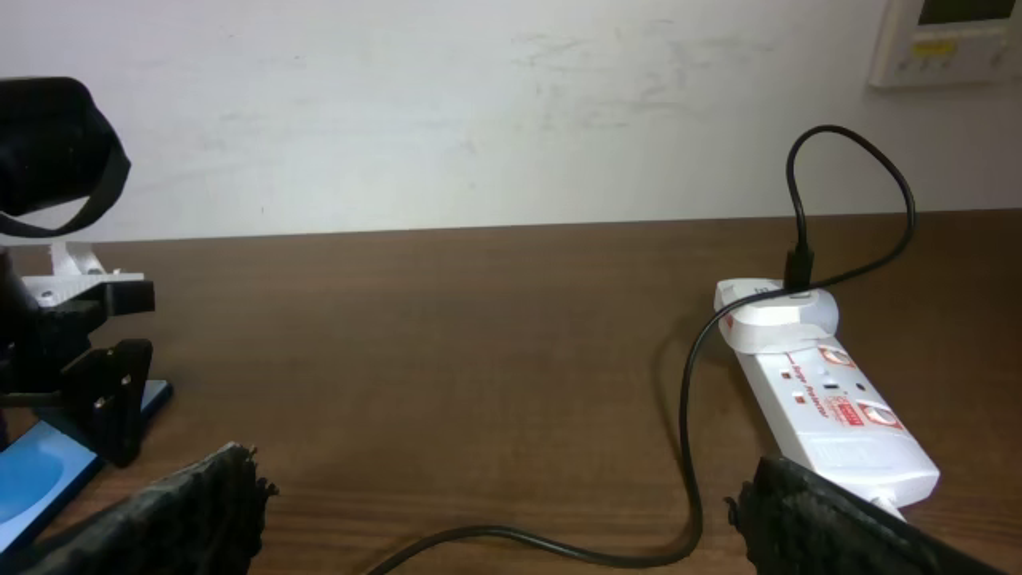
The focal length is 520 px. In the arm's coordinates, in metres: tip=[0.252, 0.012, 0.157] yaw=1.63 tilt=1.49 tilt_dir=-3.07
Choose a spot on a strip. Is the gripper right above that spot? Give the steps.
Strip: at (831, 404)
Spot straight below the gripper: below the picture
Offset right in the picture ≈ 0.177 m
Offset up in the picture ≈ 0.163 m
Picture right, in the arm's axes = (cos(yaw), sin(yaw)) = (cos(1.63), sin(1.63)) = (-0.059, 0.998)
Picture up, in the arm's axes = (-sin(yaw), cos(yaw)) = (-0.998, -0.059)
Move = offset right * picture right + offset up * picture up = 0.177 * (-0.059, 0.998) + 0.163 * (-0.998, -0.059) = (-0.173, 0.167) m
Target = tip + move = (0.252, 0.012) + (-0.173, 0.167) = (0.079, 0.179) m
Length of the move = sqrt((-0.173)^2 + 0.167^2) = 0.240 m
Lined up (within 0.02 m)? 0.240 >= 0.02, so no
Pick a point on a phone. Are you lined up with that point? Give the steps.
Phone: at (39, 476)
Spot straight below the gripper: below the picture
Offset right in the picture ≈ -0.301 m
Offset up in the picture ≈ 0.149 m
Picture right, in the arm's axes = (cos(yaw), sin(yaw)) = (cos(1.63), sin(1.63)) = (-0.059, 0.998)
Picture up, in the arm's axes = (-sin(yaw), cos(yaw)) = (-0.998, -0.059)
Move = offset right * picture right + offset up * picture up = -0.301 * (-0.059, 0.998) + 0.149 * (-0.998, -0.059) = (-0.131, -0.309) m
Target = tip + move = (0.252, 0.012) + (-0.131, -0.309) = (0.121, -0.297) m
Length of the move = sqrt((-0.131)^2 + (-0.309)^2) = 0.336 m
Lined up (within 0.02 m)? 0.336 >= 0.02, so no
